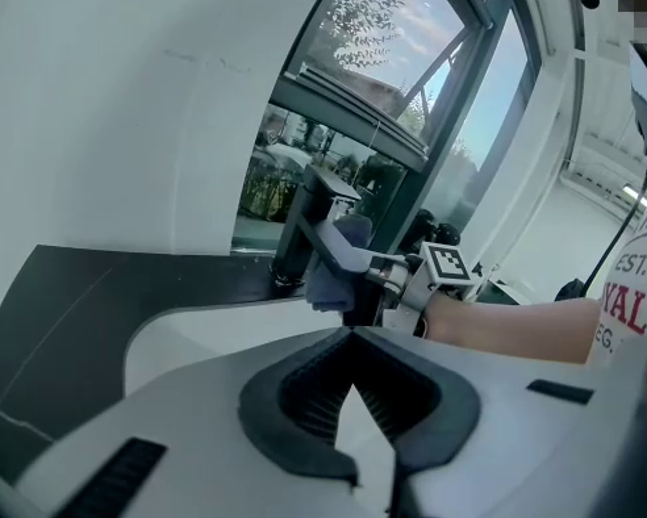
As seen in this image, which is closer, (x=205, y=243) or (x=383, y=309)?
(x=383, y=309)

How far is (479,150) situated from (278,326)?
159.4 cm

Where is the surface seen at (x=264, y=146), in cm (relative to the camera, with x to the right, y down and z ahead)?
(-20.5, -36.8, 59.4)

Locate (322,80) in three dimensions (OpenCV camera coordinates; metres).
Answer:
(-0.017, -0.490, 0.423)

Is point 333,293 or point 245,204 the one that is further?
point 245,204

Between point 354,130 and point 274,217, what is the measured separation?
46.5cm

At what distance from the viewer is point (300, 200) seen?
0.855 ft

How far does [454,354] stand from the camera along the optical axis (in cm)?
7.0

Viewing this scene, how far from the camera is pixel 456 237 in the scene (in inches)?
47.62

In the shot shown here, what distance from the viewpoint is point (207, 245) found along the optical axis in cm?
31.7

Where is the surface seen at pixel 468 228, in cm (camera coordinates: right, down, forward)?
(114.0, -21.8, 130.6)

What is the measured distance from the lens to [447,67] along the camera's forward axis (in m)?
0.520

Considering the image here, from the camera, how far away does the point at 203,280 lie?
0.878 feet

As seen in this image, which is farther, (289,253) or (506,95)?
(506,95)

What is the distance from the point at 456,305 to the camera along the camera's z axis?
20.7 centimetres

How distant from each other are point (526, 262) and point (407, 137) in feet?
11.812

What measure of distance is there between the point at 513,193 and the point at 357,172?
4.133 ft

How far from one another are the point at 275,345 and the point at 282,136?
0.673 metres

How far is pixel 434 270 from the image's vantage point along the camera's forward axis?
21.5cm

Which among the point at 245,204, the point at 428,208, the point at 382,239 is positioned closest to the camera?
the point at 245,204

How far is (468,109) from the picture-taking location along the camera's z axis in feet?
1.994

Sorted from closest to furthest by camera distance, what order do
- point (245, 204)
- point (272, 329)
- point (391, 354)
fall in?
1. point (391, 354)
2. point (272, 329)
3. point (245, 204)

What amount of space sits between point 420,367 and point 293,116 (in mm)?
696
